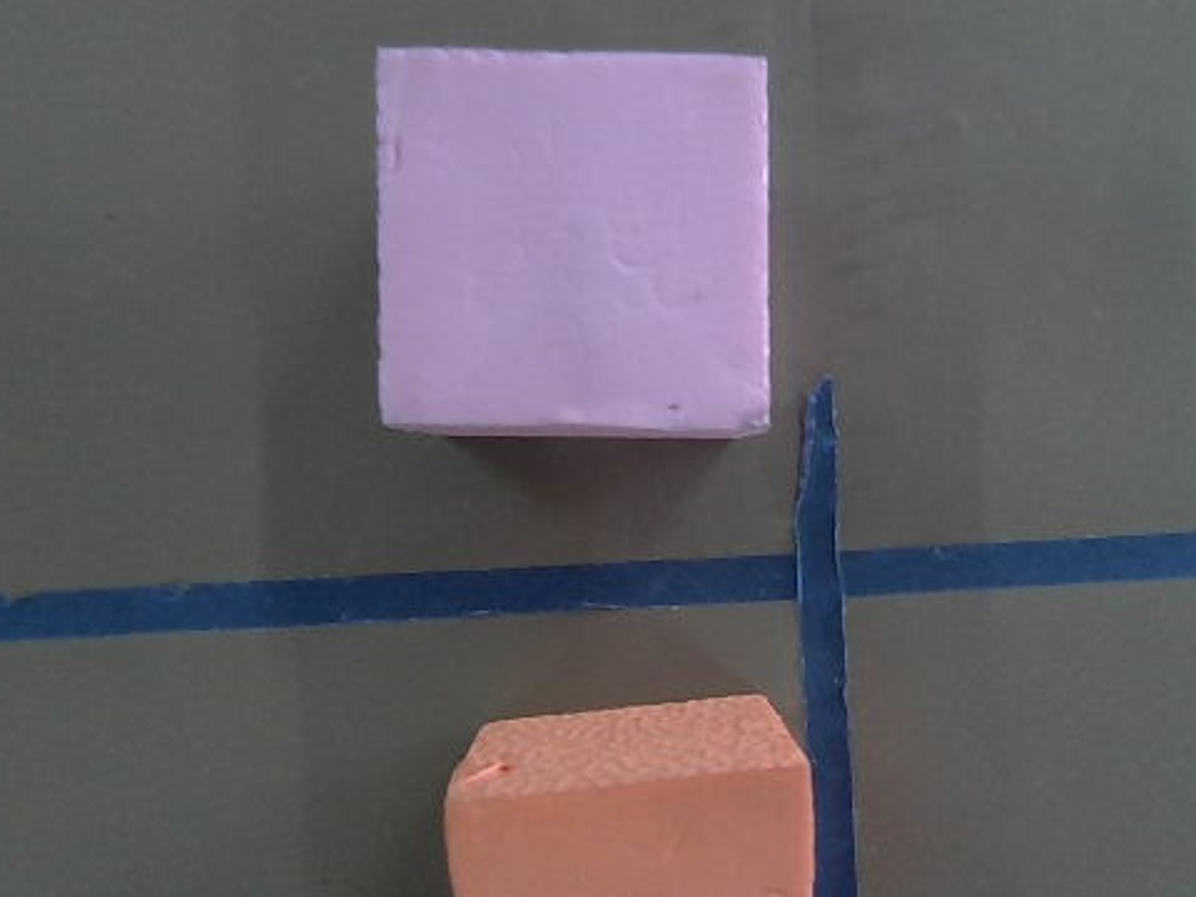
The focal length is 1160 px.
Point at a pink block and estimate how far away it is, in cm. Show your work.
Location: (571, 235)
Edge pixels: (377, 242), (768, 242)
Span in pixels = 768 - 377 = 391 px
Physical span ≈ 6.7 cm
Depth = focal length × physical span / span in pixels = 1160 × 6.7 / 391 = 19.9 cm
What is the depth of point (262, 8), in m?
0.258
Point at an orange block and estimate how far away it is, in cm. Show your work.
Location: (634, 870)
Edge pixels: (448, 871), (812, 856)
Span in pixels = √((812 - 448)² + (871 - 856)²) = 364 px
Physical span ≈ 6.1 cm
Depth = focal length × physical span / span in pixels = 1160 × 6.1 / 364 = 19.4 cm
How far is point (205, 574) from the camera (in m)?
0.251
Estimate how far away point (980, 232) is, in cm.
26.6
